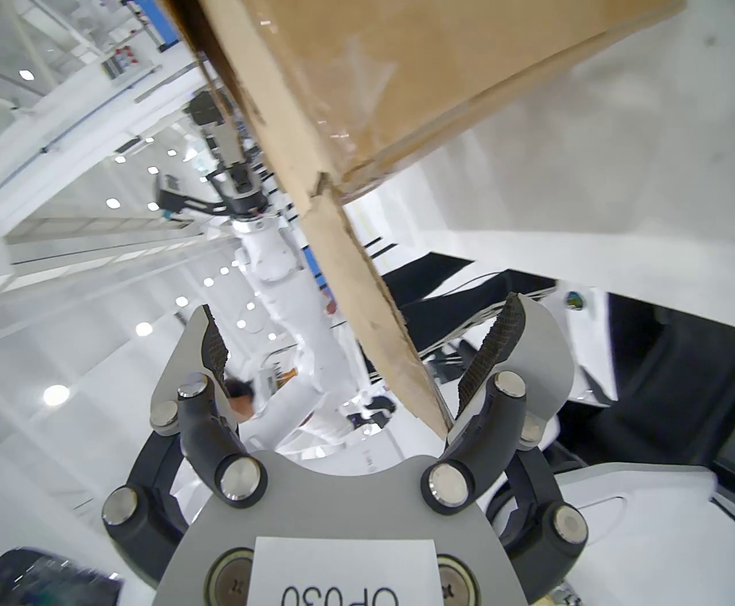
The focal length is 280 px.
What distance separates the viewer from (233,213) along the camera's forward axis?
437mm

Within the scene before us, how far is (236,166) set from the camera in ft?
1.29

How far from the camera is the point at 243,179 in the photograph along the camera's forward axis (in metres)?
0.40

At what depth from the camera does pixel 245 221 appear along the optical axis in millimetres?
443

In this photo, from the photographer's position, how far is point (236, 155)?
0.39 m
